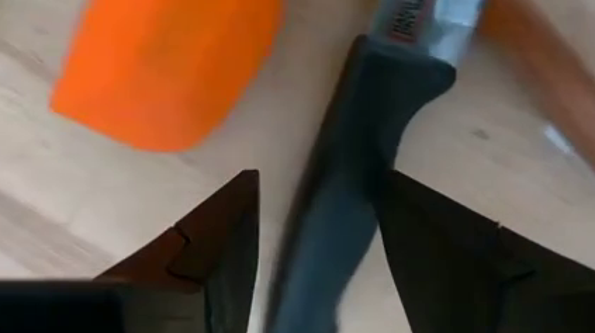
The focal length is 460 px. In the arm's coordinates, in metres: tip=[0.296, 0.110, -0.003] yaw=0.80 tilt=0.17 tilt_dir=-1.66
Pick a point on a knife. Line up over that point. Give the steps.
Knife: pixel (398, 76)
Going straight down, the gripper lands at: (318, 185)
Gap right in the picture ~ 0.015 m
Gap up in the picture ~ 0.029 m
Picture right, in the arm's axes = (cos(yaw), sin(yaw)) = (cos(0.80), sin(0.80)) = (0.697, 0.717)
Picture up, in the arm's axes = (-sin(yaw), cos(yaw)) = (-0.717, 0.697)
Move = gap right * picture right + gap up * picture up = 0.015 * (0.697, 0.717) + 0.029 * (-0.717, 0.697) = (-0.010, 0.031) m
Goal = tip + move = (0.296, 0.110) + (-0.010, 0.031) = (0.286, 0.141) m
Length of the move = sqrt((-0.010)**2 + 0.031**2) = 0.033 m
Lined up already (within 0.02 m)? 0.033 >= 0.02, so no
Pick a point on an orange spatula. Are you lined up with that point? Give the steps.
Orange spatula: pixel (182, 16)
Going straight down, the gripper lands at: (318, 185)
Gap right in the picture ~ -0.029 m
Gap up in the picture ~ 0.041 m
Picture right, in the arm's axes = (cos(yaw), sin(yaw)) = (cos(0.80), sin(0.80)) = (0.697, 0.717)
Picture up, in the arm's axes = (-sin(yaw), cos(yaw)) = (-0.717, 0.697)
Move = gap right * picture right + gap up * picture up = -0.029 * (0.697, 0.717) + 0.041 * (-0.717, 0.697) = (-0.050, 0.008) m
Goal = tip + move = (0.296, 0.110) + (-0.050, 0.008) = (0.246, 0.118) m
Length of the move = sqrt((-0.050)**2 + 0.008**2) = 0.051 m
Lined up (within 0.02 m)? 0.051 >= 0.02, so no
